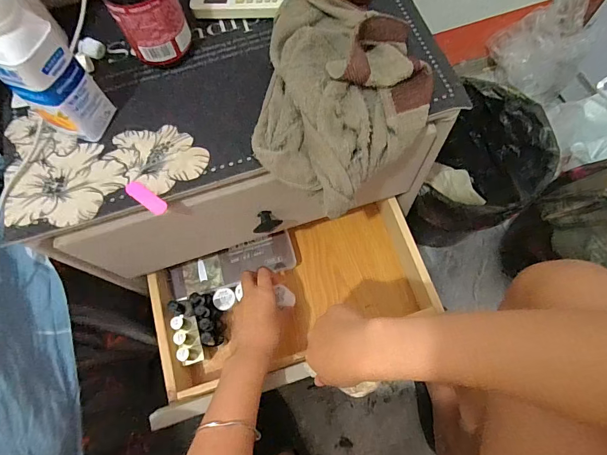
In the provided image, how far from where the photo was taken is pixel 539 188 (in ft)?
1.753

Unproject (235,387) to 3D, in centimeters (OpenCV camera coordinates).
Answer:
(-6.7, 15.7, 35.8)

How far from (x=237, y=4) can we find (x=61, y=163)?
25.1 cm

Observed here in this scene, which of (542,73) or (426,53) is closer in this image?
(426,53)

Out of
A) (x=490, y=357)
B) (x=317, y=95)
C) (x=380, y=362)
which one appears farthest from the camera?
(x=317, y=95)

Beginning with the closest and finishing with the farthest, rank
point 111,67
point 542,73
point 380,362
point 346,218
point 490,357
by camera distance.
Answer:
point 490,357
point 380,362
point 111,67
point 346,218
point 542,73

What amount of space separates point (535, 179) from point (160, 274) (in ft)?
1.924

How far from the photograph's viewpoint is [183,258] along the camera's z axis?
1.767 ft

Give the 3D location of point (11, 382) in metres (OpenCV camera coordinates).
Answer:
(-0.282, 0.150, 0.358)

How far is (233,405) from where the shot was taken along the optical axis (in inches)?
13.51

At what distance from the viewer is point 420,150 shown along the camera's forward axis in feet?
1.332

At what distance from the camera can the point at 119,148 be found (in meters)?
0.368

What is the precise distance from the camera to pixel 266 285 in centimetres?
46.9

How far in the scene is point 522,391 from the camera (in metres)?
0.238

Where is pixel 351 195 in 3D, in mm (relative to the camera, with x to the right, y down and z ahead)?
(44, -29, 337)

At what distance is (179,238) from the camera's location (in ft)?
1.716

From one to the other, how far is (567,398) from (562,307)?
6.8cm

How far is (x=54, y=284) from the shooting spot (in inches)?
16.66

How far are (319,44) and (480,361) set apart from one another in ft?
1.027

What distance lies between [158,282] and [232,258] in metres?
0.111

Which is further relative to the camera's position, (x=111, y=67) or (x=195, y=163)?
(x=111, y=67)

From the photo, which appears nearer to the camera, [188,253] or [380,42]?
[380,42]

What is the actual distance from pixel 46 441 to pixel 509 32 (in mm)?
1059
